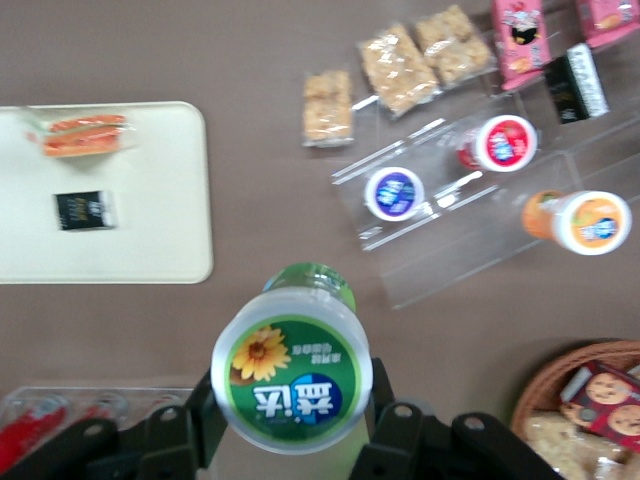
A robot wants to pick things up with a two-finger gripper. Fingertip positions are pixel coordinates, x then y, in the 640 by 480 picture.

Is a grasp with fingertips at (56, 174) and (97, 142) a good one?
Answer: No

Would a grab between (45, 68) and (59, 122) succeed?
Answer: No

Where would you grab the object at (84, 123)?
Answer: [[57, 112], [68, 164]]

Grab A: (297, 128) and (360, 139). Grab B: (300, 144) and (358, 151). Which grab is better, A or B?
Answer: A

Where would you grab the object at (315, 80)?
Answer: [[299, 107], [358, 106]]

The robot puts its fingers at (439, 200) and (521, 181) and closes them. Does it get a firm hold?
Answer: No

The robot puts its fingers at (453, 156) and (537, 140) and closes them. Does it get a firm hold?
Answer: Yes

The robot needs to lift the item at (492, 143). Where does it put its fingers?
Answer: [[488, 110], [501, 181]]

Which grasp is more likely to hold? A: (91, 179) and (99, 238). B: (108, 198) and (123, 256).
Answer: A

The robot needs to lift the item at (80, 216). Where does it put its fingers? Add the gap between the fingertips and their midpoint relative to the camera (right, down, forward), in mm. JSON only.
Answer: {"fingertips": [[86, 185], [93, 234]], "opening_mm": 74, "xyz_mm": [-354, -46, 577]}

